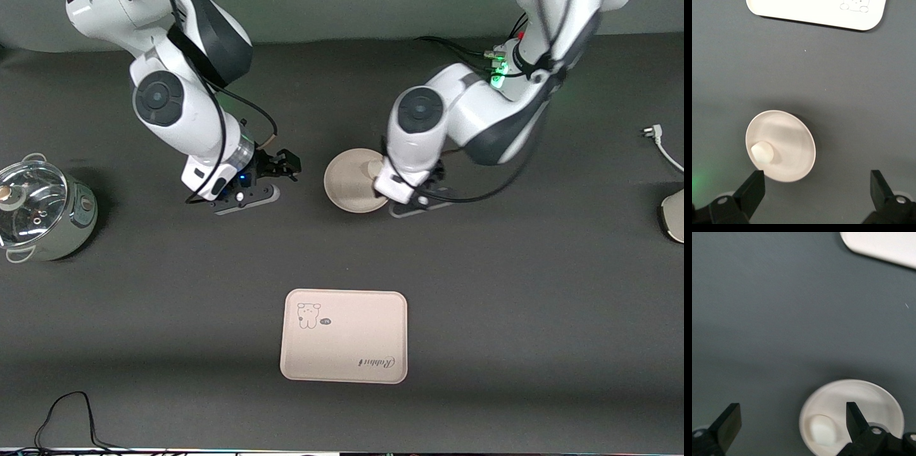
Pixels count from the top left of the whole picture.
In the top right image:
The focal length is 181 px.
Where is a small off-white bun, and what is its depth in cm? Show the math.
Position in the image: (762, 152)
Opposite edges: (758, 142), (767, 163)
Span in the image = sqrt((767 - 758)^2 + (163 - 142)^2) = 23 px
Actual span ≈ 6.5 cm
Depth = focal length * actual span / span in the image = 181 * 6.5 / 23 = 51.2 cm
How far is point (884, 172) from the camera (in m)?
0.44
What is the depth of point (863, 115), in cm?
41.8
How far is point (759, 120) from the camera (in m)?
0.46
